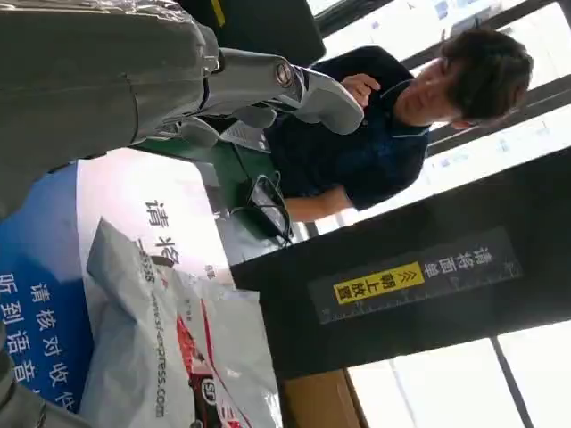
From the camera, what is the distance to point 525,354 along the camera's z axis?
309.1 centimetres

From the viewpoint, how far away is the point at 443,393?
329.3cm

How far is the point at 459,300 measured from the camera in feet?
1.233

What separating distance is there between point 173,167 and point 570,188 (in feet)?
1.314

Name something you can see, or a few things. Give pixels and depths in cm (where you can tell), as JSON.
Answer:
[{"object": "mat", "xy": [52, 267], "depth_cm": 25.7}, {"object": "parcel", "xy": [177, 356]}]

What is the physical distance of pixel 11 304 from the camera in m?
0.222

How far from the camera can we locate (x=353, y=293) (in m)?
0.415

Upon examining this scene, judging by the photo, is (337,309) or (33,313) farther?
(337,309)

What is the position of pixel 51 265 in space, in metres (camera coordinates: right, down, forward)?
(-0.163, 0.036, 0.257)

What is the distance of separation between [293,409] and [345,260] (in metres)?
0.234

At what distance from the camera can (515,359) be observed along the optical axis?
10.210ft

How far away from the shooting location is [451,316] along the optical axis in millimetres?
378

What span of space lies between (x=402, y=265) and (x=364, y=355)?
0.346 ft

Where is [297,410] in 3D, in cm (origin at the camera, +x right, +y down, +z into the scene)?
(1.6, 26.1, 50.5)

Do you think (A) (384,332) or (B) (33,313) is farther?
(A) (384,332)

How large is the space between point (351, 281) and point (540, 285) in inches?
6.69

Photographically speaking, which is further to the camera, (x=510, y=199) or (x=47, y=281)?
(x=510, y=199)

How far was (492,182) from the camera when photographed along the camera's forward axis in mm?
365
